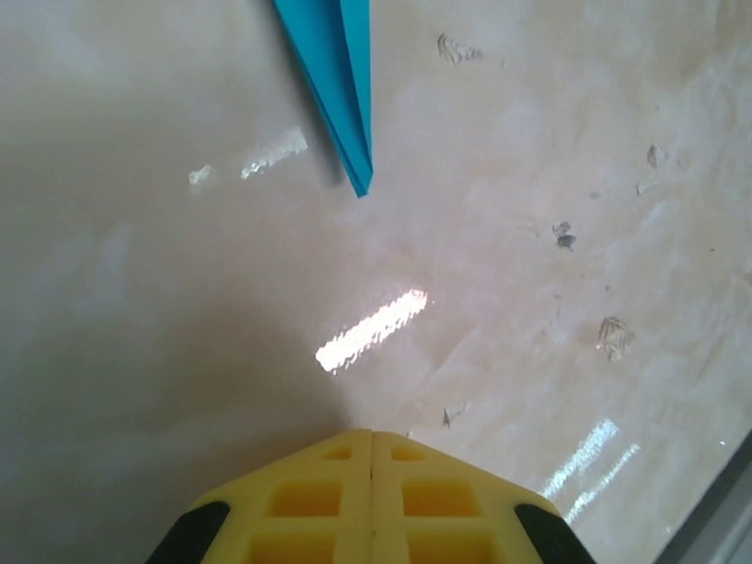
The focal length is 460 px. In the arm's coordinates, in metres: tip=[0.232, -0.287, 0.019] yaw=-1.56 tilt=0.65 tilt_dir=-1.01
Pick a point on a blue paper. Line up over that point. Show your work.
Blue paper: at (327, 29)
Where the gripper would land: (357, 443)
Gap right in the image ~ -0.010 m
Gap up in the image ~ 0.079 m
Image right, in the arm's axes = (cos(yaw), sin(yaw)) = (cos(-1.56), sin(-1.56)) = (0.011, -1.000)
Image up, in the arm's axes = (-sin(yaw), cos(yaw)) = (1.000, 0.011)
Move = gap right * image right + gap up * image up = -0.010 * (0.011, -1.000) + 0.079 * (1.000, 0.011) = (0.079, 0.011) m
Goal = tip + move = (0.232, -0.287) + (0.079, 0.011) = (0.311, -0.276) m
Length of the move = sqrt(0.079**2 + 0.011**2) = 0.080 m
Lined up to begin with (within 0.02 m)? 0.080 >= 0.02, so no
